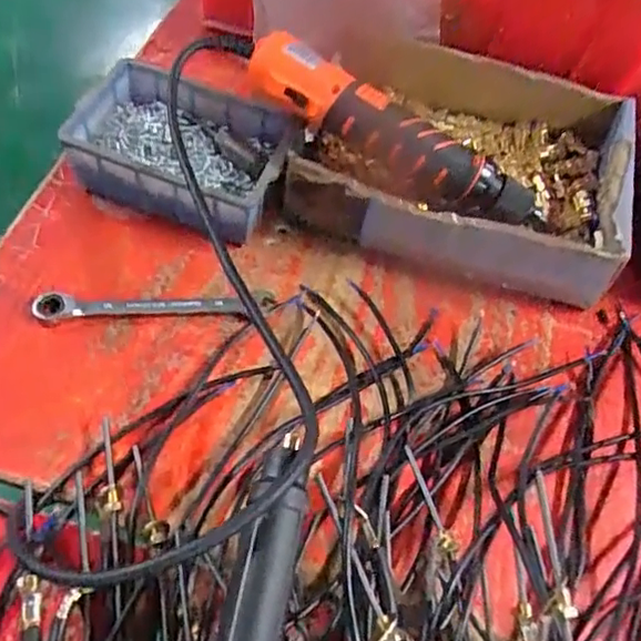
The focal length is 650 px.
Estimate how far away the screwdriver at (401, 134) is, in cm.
46.0
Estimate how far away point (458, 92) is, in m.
0.466
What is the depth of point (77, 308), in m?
0.422
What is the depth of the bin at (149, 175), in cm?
47.7
